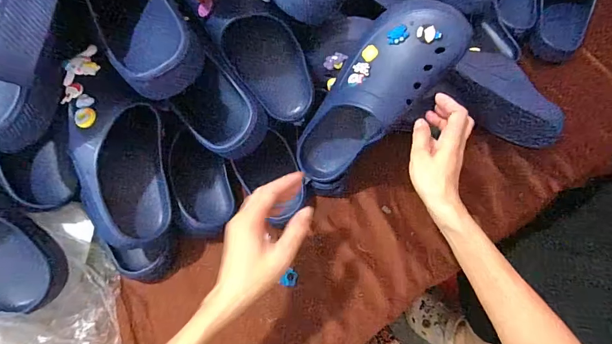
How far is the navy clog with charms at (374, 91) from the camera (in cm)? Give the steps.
Edges: (455, 9), (299, 168)
True size ≈ 30.1 cm
Size in the image = √((455 - 299)² + (168 - 9)²) = 223 px
Focal length ≈ 370 px
Depth = focal length · true size / size in the image = 370 · 30.1 / 223 = 49.9 cm
